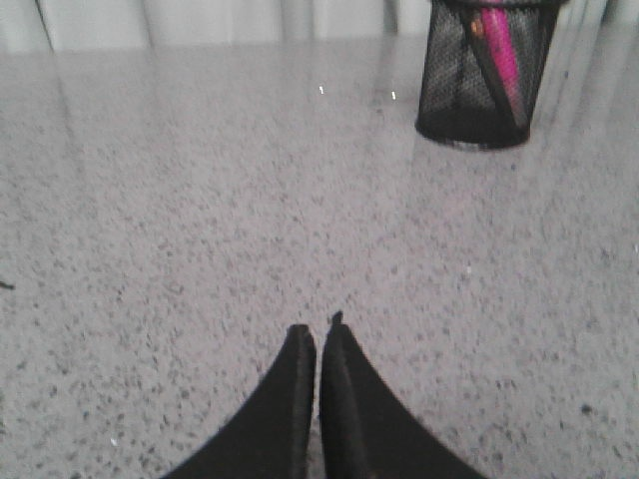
For point (583, 301) versus point (377, 361), closer to the camera is point (377, 361).
Of point (106, 439) and point (614, 326), nearest the camera position is point (106, 439).
Between point (157, 329) and point (49, 245), the one that comes first in depth is point (157, 329).
A string stretched from point (76, 417) to point (49, 245) would measure 107 millimeters.
From the look of it, point (76, 417) is 158 millimeters from the camera.
